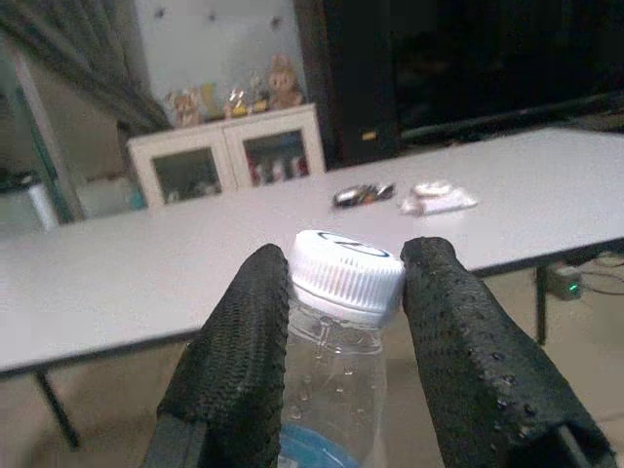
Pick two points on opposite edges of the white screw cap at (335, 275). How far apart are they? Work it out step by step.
Physical span ≈ 2.8 cm
Edges: (289, 260), (400, 297)
Apparent span = √((400 - 289)² + (297 - 260)²) = 117 px
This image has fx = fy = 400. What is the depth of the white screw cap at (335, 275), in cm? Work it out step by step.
Distance = focal length · physical span / apparent span = 400 · 2.8 / 117 = 9.6 cm
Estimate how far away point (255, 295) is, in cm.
7.5
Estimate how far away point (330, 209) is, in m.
0.77
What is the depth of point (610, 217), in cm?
50.7
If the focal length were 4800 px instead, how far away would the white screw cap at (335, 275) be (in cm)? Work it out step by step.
Distance = focal length · physical span / apparent span = 4800 · 2.8 / 117 = 114.9 cm
